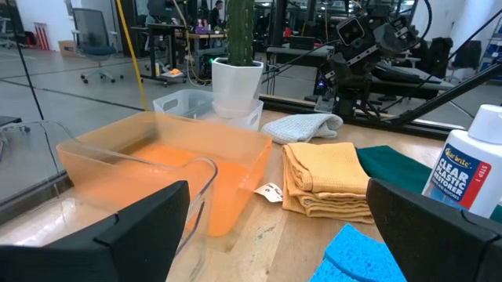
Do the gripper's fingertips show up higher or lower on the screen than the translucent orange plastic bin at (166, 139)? Lower
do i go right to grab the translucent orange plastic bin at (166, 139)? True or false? False
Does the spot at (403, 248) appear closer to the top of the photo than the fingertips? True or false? False
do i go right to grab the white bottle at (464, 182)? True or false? True
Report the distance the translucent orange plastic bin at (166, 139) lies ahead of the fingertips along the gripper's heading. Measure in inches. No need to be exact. 14 in
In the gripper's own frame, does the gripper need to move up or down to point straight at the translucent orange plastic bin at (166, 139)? Down
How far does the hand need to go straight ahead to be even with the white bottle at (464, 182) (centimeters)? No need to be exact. 11 cm
